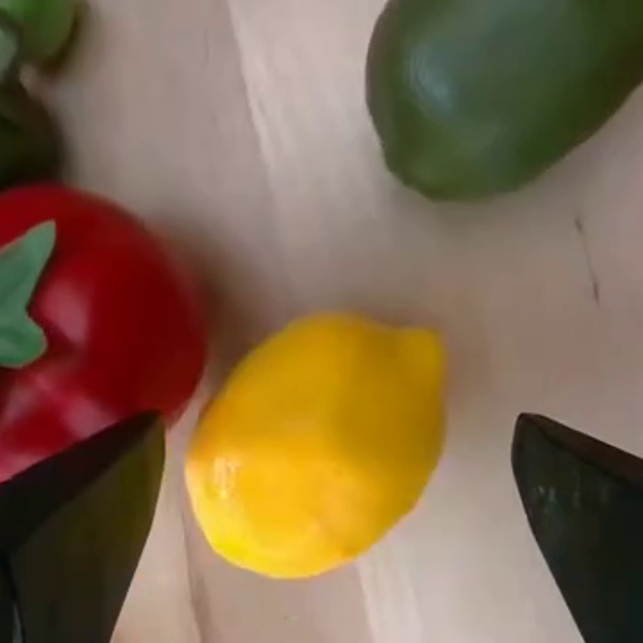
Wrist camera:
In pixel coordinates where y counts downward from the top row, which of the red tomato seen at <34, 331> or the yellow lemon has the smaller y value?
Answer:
the red tomato
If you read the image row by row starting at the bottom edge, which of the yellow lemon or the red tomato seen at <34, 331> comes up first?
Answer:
the yellow lemon
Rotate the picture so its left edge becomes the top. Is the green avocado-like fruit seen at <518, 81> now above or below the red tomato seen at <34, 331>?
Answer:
below
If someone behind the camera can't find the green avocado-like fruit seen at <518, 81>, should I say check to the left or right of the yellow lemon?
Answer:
right
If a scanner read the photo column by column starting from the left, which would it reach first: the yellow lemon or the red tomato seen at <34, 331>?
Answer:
the red tomato
